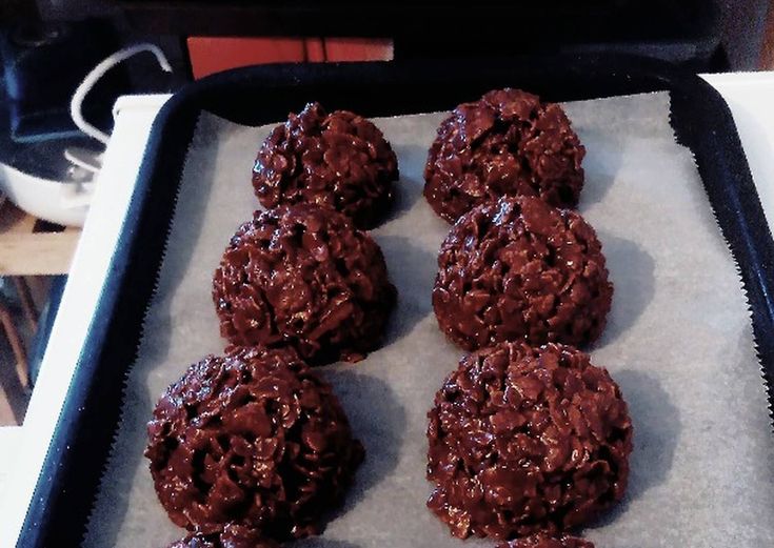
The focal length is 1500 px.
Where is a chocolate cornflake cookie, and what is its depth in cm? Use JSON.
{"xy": [251, 447], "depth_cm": 57.3}
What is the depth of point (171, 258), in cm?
67.9
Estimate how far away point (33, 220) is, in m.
0.830
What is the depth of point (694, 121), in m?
0.708
